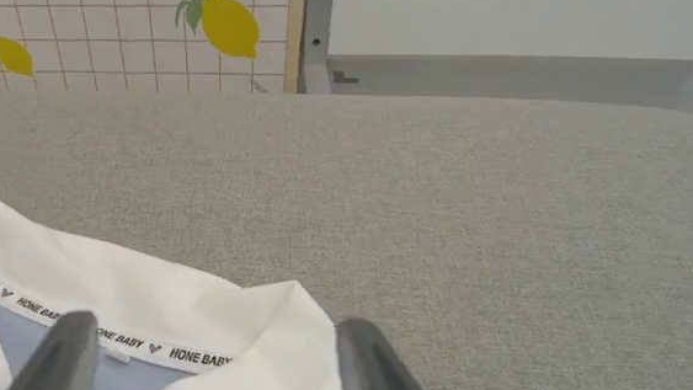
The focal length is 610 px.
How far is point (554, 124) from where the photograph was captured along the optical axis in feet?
1.403

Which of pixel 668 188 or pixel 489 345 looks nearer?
pixel 489 345

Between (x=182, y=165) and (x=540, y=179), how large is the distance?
198mm

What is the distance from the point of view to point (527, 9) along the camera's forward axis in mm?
1103

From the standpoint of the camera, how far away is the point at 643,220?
0.354m

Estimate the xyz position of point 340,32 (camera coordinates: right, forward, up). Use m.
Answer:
(-0.014, 1.091, 0.270)

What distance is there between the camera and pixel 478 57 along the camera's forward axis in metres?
1.144

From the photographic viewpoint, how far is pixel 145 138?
366mm

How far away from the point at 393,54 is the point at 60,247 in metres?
0.930

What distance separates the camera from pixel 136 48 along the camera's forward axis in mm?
888

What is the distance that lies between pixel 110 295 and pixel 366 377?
190mm

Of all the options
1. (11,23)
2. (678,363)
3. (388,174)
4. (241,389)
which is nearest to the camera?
(241,389)

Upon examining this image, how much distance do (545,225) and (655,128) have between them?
0.149 metres

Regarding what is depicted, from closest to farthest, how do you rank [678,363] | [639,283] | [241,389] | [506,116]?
1. [241,389]
2. [678,363]
3. [639,283]
4. [506,116]

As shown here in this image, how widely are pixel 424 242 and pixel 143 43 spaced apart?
2.322ft

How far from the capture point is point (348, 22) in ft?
3.550

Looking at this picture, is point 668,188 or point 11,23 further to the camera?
point 11,23

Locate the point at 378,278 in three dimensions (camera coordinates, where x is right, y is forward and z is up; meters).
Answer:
(0.015, 0.286, -0.039)

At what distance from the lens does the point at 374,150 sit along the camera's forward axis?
1.241 ft

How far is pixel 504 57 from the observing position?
1149 millimetres

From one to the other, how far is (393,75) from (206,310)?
0.947 metres

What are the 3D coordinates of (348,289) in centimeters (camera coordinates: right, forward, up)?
(0.2, 27.8, -4.3)

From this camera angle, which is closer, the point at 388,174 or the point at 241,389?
the point at 241,389
